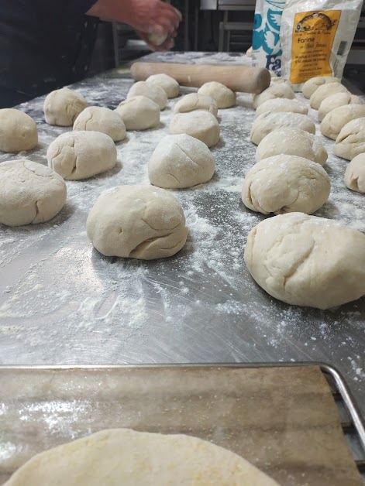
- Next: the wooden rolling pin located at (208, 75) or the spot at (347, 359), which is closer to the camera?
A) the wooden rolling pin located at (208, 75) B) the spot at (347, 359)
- B)
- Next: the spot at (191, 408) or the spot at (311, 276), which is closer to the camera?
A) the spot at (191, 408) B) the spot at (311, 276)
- A)
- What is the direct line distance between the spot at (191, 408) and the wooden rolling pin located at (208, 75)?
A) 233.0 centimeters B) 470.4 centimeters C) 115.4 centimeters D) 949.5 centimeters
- C)
